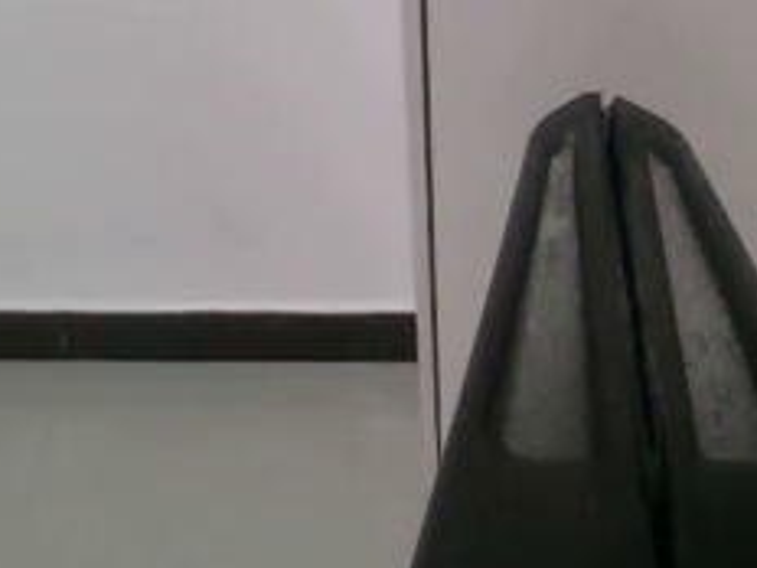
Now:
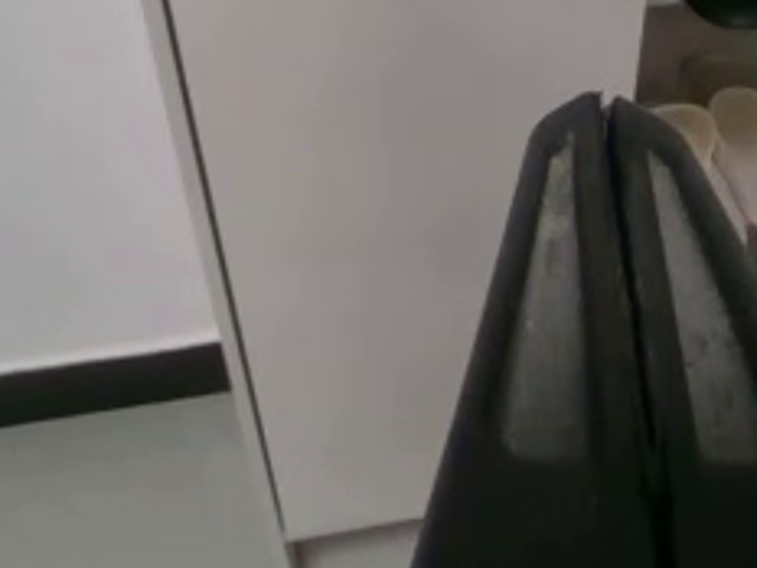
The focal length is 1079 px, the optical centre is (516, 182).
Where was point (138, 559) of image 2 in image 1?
[299, 507]
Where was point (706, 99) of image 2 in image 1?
out of view
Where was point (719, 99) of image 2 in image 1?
out of view
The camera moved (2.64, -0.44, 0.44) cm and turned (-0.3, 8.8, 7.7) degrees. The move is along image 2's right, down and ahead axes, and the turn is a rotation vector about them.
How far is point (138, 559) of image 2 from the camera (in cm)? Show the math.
Same point in image 1: (299, 507)
Lens distortion: small
Without the rotation = (299, 507) rotated by (0.3, -8.8, -7.7) degrees = (169, 553)
Parallax in x = 169 - 138 = 31 px
Pixels from centre = 169 - 516 = -347 px
Depth = (focal length * move right - pixels from centre * move ahead) / parallax = (1079 * 2.64 - (-347) * 0.44) / 31 = (2848.56 - (-152.68)) / 31 = 3001.24 / 31 = 96.8 cm
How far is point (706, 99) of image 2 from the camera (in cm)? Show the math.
Same point in image 1: out of view, so can't triangulate
Estimated depth ≈ 88.3 cm
